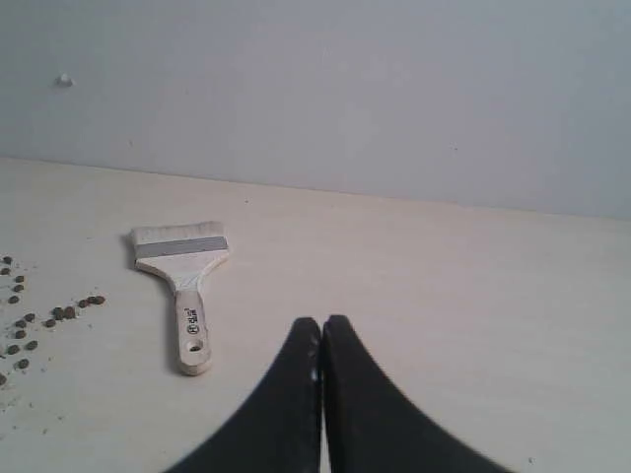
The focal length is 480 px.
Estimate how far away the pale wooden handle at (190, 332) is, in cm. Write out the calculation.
True size ≈ 2.4 cm
Edges: (178, 333), (207, 331)
Apparent size = √((207 - 178)² + (333 - 331)²) = 29 px
Distance from the camera = focal length × true size / apparent size = 480 × 2.4 / 29 = 39.7 cm
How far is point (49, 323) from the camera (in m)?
0.418
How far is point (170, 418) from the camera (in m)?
0.343
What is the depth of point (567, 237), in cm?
61.4
